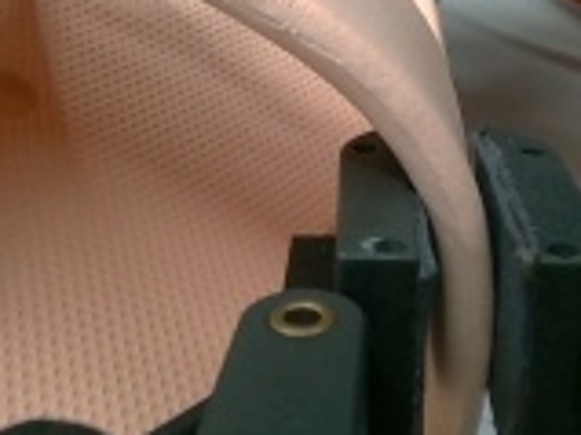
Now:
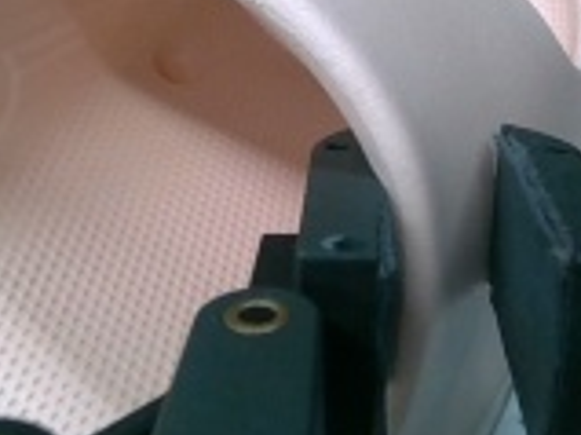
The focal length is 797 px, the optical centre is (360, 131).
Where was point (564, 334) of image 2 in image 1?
on the gripper
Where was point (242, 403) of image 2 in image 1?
on the gripper
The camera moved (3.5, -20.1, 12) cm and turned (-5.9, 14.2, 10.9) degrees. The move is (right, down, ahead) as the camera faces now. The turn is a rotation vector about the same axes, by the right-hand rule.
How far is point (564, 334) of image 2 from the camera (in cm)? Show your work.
In image 1: it moves with the camera, so can't triangulate
Depth ≈ 7.1 cm
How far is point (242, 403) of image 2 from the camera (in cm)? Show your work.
In image 1: it moves with the camera, so can't triangulate
Depth ≈ 5.7 cm
